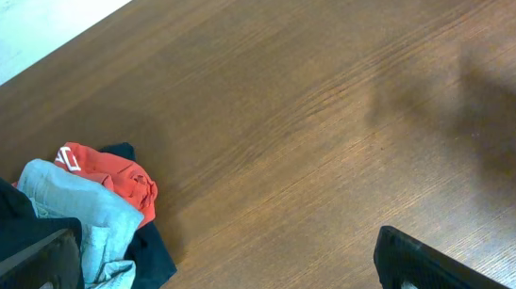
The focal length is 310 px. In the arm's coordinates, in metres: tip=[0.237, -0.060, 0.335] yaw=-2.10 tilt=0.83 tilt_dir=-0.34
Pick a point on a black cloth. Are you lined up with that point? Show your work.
Black cloth: pixel (147, 252)
Where the gripper would land, going straight down: (281, 248)
Offset right in the image ≈ -0.167 m
Offset up in the image ≈ -0.006 m
Image right, in the arm's axes = (cos(yaw), sin(yaw)) = (cos(-2.10), sin(-2.10)) = (-0.505, -0.863)
Image up, in the arm's axes = (-sin(yaw), cos(yaw)) = (0.863, -0.505)
Move = offset right × image right + offset up × image up = -0.167 × (-0.505, -0.863) + (-0.006) × (0.863, -0.505) = (0.079, 0.147) m
Target = tip + move = (0.237, -0.060) + (0.079, 0.147) = (0.316, 0.087) m
Length of the move = √(0.079² + 0.147²) = 0.167 m
Lined up (within 0.02 m)? 0.167 ≥ 0.02, so no
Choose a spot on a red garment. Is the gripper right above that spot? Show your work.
Red garment: pixel (103, 168)
Where the gripper would land, going straight down: (281, 248)
Offset right in the image ≈ -0.242 m
Offset up in the image ≈ 0.107 m
Image right, in the arm's axes = (cos(yaw), sin(yaw)) = (cos(-2.10), sin(-2.10)) = (-0.505, -0.863)
Image up, in the arm's axes = (-sin(yaw), cos(yaw)) = (0.863, -0.505)
Move = offset right × image right + offset up × image up = -0.242 × (-0.505, -0.863) + 0.107 × (0.863, -0.505) = (0.215, 0.155) m
Target = tip + move = (0.237, -0.060) + (0.215, 0.155) = (0.452, 0.095) m
Length of the move = √(0.215² + 0.155²) = 0.265 m
Lined up (within 0.02 m)? 0.265 ≥ 0.02, so no
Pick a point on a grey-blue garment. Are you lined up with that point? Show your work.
Grey-blue garment: pixel (65, 196)
Where the gripper would land, going straight down: (281, 248)
Offset right in the image ≈ -0.239 m
Offset up in the image ≈ 0.055 m
Image right, in the arm's axes = (cos(yaw), sin(yaw)) = (cos(-2.10), sin(-2.10)) = (-0.505, -0.863)
Image up, in the arm's axes = (-sin(yaw), cos(yaw)) = (0.863, -0.505)
Move = offset right × image right + offset up × image up = -0.239 × (-0.505, -0.863) + 0.055 × (0.863, -0.505) = (0.168, 0.178) m
Target = tip + move = (0.237, -0.060) + (0.168, 0.178) = (0.405, 0.118) m
Length of the move = √(0.168² + 0.178²) = 0.245 m
Lined up (within 0.02 m)? 0.245 ≥ 0.02, so no
